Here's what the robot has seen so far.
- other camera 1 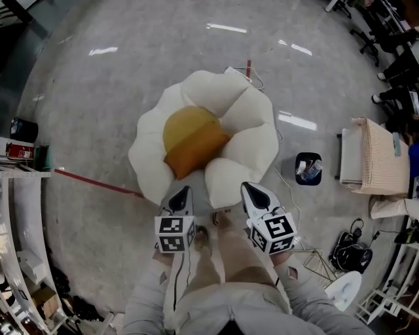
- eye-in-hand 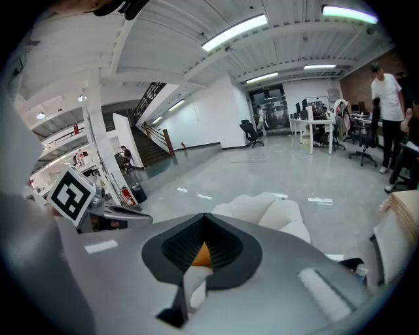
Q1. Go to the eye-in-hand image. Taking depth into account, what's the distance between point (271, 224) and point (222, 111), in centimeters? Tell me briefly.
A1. About 387 cm, straight-line.

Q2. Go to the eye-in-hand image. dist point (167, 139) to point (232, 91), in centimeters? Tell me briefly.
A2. Approximately 321 cm.

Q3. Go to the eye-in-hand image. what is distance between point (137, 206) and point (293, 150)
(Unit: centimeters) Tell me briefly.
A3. They're about 364 cm apart.

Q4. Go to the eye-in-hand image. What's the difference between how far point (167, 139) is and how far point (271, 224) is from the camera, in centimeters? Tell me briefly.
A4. 369 cm behind.

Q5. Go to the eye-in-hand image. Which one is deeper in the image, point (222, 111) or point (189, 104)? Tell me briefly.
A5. That's point (189, 104).

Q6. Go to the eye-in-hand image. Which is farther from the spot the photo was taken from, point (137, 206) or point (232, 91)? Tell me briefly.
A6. Point (232, 91) is more distant.

